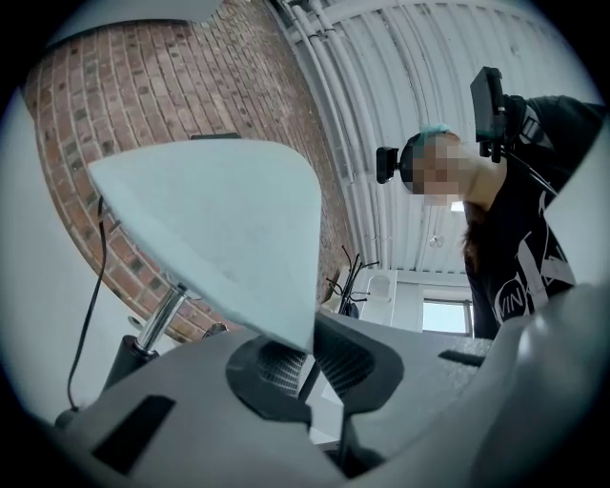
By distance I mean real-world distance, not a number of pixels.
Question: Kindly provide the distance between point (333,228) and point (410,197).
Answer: roughly 1.19 m

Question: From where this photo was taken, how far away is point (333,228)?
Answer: roughly 1.42 m

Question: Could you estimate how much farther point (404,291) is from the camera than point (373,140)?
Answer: roughly 1.07 m

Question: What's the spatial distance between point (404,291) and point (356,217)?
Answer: roughly 1.64 m

